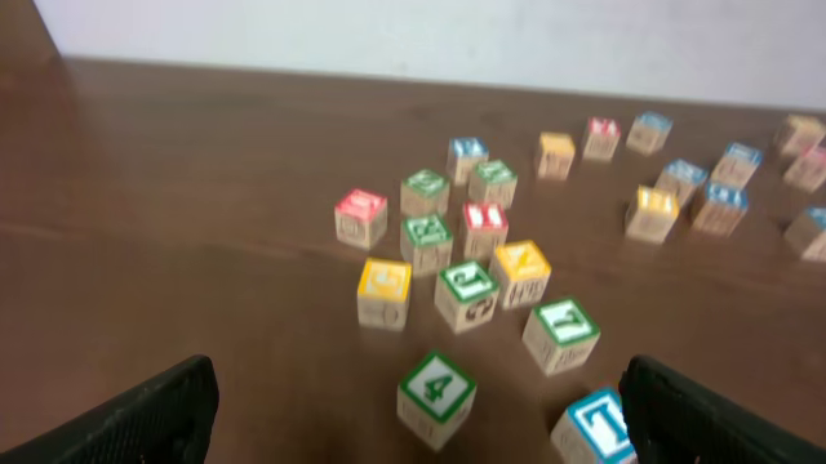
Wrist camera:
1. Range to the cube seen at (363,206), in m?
0.313 meters
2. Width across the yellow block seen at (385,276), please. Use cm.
3.1 centimeters
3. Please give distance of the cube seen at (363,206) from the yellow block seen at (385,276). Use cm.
7.1 centimeters
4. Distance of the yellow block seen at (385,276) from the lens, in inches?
10.4 inches
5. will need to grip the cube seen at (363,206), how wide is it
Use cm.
3.8 centimeters
